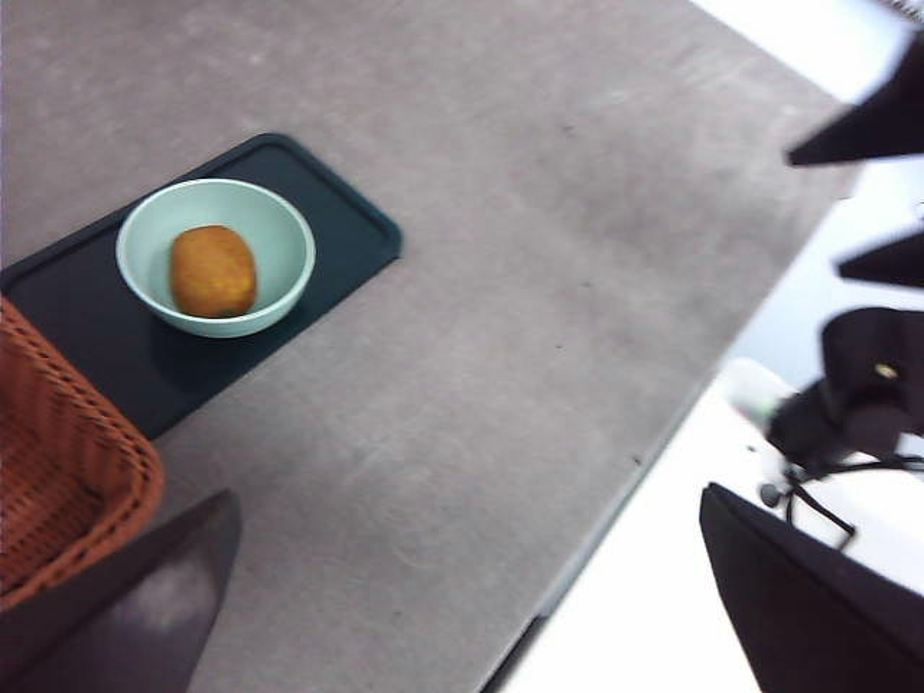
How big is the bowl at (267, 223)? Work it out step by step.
Real span ~ 12.4 cm
Edges: (126, 220), (302, 291)
Apparent span = sqrt((302 - 126)**2 + (291 - 220)**2) = 190 px
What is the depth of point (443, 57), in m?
0.700
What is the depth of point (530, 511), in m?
0.459
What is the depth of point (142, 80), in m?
0.585
